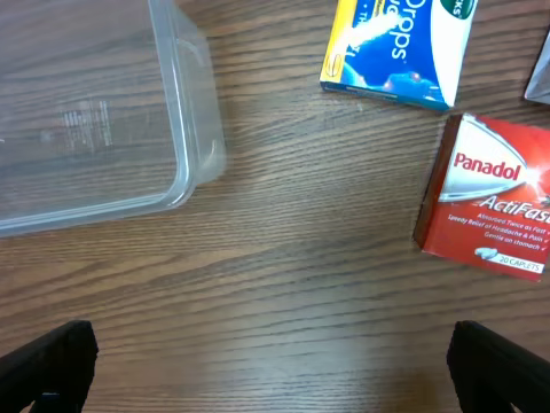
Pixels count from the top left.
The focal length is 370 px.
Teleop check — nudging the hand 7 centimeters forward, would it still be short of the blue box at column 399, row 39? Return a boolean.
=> true
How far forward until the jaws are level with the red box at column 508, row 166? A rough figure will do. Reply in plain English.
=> The red box at column 508, row 166 is 13 centimeters ahead.
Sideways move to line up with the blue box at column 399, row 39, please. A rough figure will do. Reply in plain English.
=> Should be 8 centimeters to the right.
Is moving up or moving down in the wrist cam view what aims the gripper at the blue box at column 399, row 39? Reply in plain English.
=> That's a move up.
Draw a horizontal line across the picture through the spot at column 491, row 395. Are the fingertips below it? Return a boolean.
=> False.
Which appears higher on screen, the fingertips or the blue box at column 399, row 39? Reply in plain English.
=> The blue box at column 399, row 39 is higher in the image.
